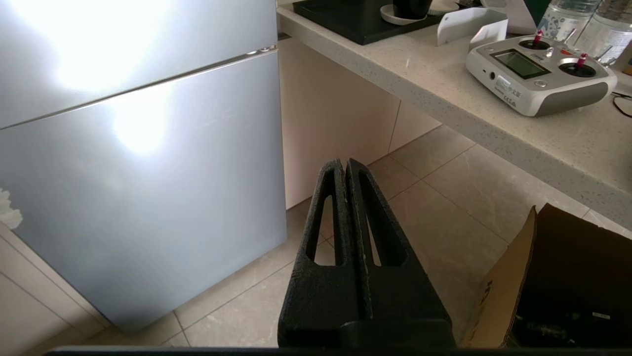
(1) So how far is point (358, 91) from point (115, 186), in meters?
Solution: About 0.795 meters apart.
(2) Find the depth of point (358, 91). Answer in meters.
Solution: The camera is 1.125 meters from point (358, 91).
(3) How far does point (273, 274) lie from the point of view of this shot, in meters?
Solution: 1.191 meters or so.
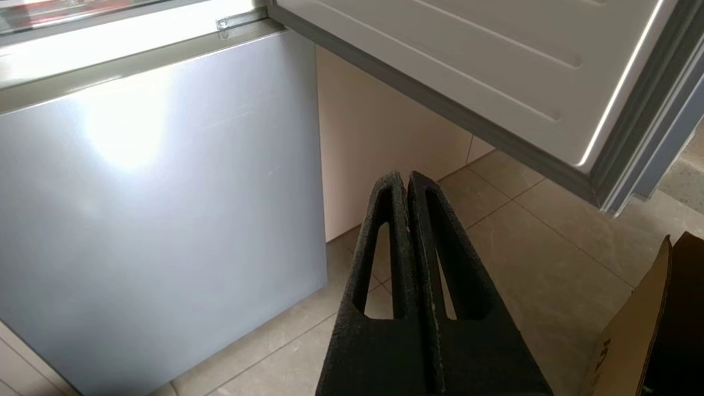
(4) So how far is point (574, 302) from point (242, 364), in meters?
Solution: About 0.927 meters apart.
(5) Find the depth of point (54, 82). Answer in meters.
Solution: The camera is 0.599 meters from point (54, 82).
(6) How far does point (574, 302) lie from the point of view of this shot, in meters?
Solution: 1.238 meters or so.
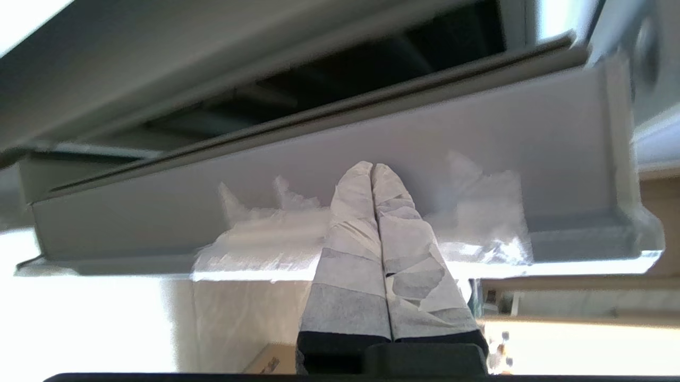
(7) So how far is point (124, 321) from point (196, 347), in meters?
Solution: About 0.285 meters apart.
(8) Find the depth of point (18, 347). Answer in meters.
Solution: The camera is 0.849 meters from point (18, 347).
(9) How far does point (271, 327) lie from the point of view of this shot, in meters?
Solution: 1.573 meters or so.
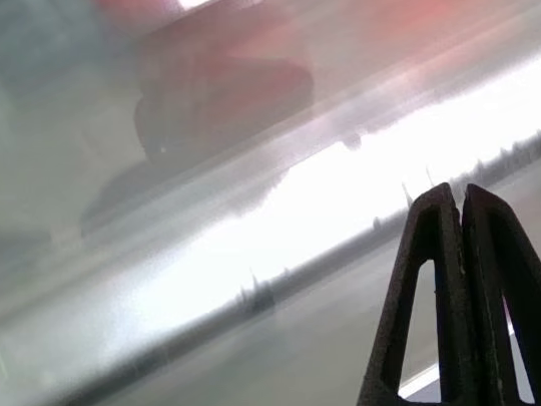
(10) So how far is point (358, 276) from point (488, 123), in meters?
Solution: About 0.079 meters apart.
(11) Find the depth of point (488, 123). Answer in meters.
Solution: The camera is 0.248 meters from point (488, 123).
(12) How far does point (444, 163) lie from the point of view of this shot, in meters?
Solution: 0.250 meters or so.
